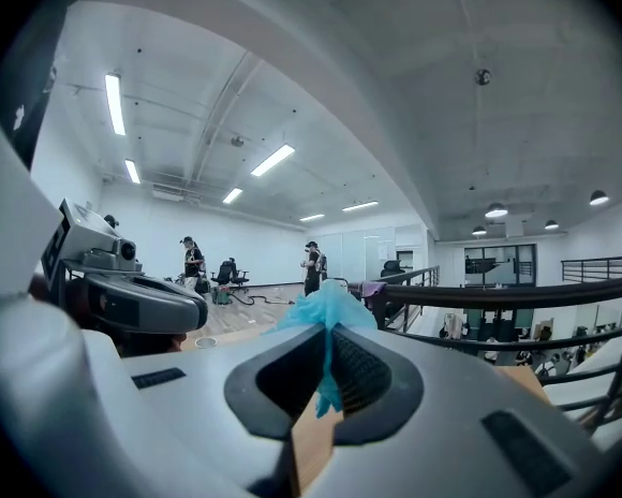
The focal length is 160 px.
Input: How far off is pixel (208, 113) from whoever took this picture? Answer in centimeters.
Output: Estimated at 201 cm.
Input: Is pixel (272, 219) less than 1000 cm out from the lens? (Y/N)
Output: Y
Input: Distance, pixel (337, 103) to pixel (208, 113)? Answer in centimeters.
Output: Straight line: 257 cm.
